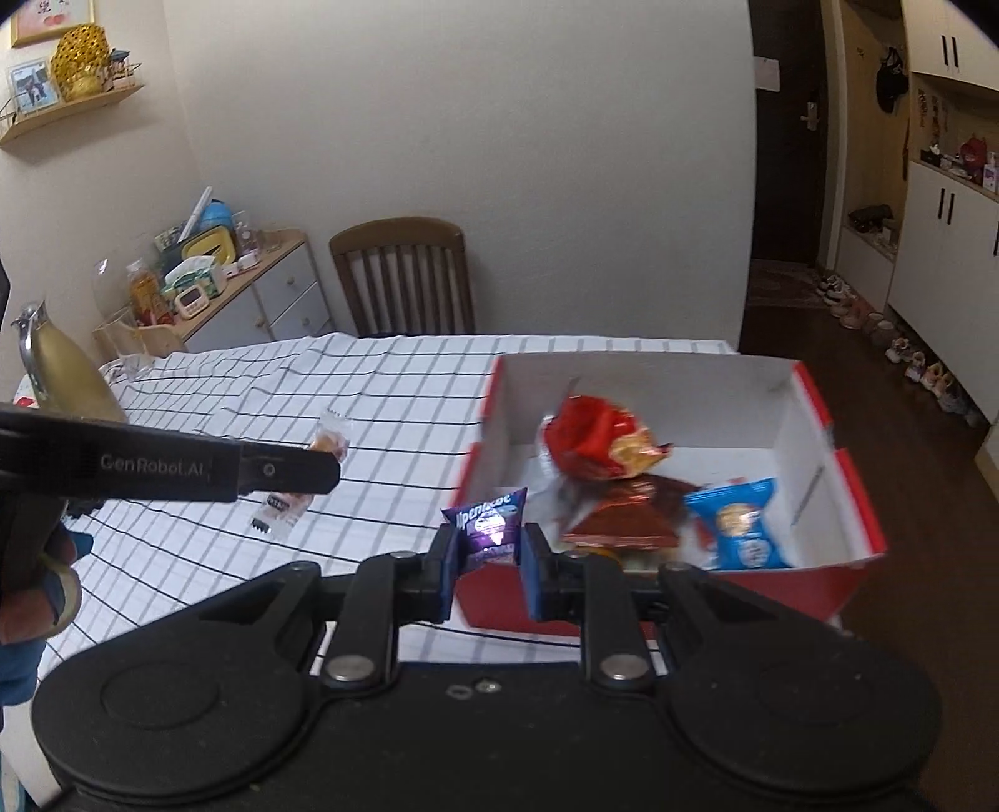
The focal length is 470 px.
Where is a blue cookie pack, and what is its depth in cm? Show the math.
Location: (487, 525)
Edges: (484, 502), (499, 558)
Size in the image = √((499 − 484)² + (558 − 502)²) = 58 px
Real size ≈ 1.9 cm
Distance from the camera = focal length × real size / size in the image = 470 × 1.9 / 58 = 15.4 cm
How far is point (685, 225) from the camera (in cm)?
105.5
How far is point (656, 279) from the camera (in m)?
1.17
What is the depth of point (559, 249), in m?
1.17
